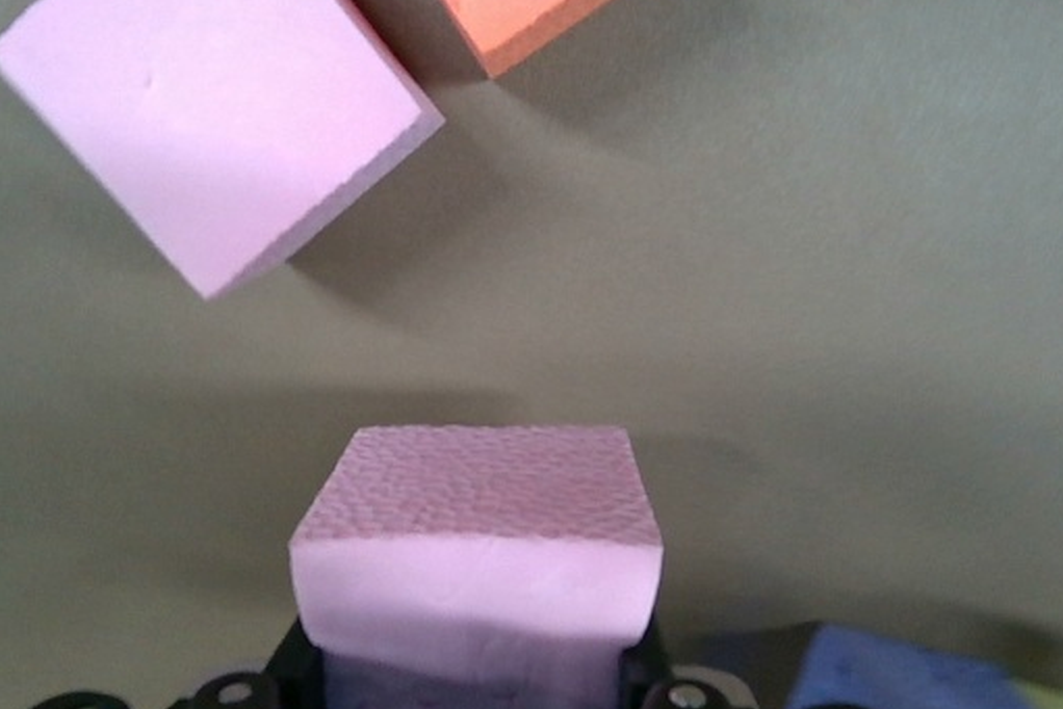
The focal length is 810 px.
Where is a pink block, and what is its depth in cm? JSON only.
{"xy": [477, 566], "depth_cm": 12.5}
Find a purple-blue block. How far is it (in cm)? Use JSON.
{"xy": [953, 703], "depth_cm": 22.7}
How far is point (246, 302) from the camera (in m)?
0.225
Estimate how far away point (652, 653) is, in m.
0.131
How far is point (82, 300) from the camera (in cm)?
22.4
